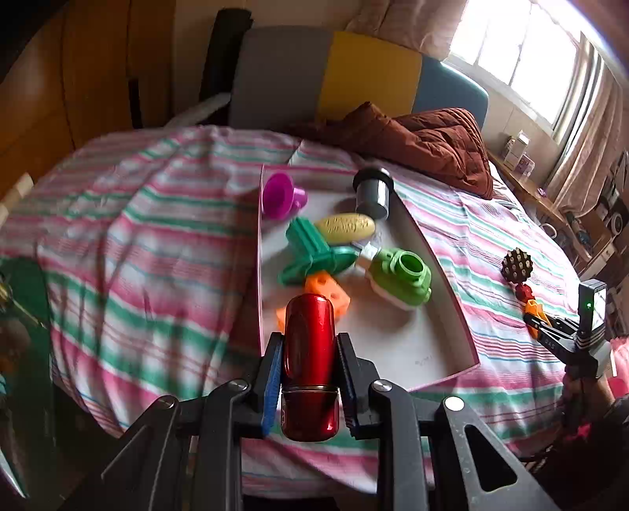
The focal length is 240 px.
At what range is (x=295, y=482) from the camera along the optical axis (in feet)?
0.421

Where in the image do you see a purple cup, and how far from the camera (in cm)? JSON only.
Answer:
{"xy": [280, 195], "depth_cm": 25.7}

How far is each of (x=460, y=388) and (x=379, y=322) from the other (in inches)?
4.30

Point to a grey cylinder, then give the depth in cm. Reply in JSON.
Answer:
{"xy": [372, 192], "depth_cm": 27.9}

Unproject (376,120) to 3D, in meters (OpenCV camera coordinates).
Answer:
(0.126, -0.289, 0.375)

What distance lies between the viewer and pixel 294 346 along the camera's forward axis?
0.332 feet

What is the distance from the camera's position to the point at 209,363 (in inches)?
6.51

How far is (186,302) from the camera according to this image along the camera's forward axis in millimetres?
197

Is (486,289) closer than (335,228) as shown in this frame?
No

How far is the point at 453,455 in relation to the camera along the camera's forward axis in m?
0.042

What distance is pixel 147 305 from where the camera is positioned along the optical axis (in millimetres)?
190

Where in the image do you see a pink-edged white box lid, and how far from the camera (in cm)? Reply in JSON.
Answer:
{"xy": [401, 346], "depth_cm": 20.2}

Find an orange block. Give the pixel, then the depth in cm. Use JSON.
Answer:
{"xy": [341, 301], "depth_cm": 19.8}

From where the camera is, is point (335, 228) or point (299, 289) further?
point (335, 228)

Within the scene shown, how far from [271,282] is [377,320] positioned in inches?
4.09

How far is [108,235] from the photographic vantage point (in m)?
0.216

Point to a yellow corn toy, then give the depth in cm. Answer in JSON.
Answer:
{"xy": [345, 227], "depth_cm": 24.6}

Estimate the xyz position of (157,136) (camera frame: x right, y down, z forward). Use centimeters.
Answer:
(-36.0, -32.6, 41.9)

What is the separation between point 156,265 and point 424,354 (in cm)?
28.2

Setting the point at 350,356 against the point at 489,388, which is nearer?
the point at 350,356

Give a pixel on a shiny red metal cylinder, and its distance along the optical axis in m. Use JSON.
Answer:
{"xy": [309, 354], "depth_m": 0.097}

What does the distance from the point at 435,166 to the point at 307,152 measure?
0.897ft

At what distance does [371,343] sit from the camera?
20.0cm
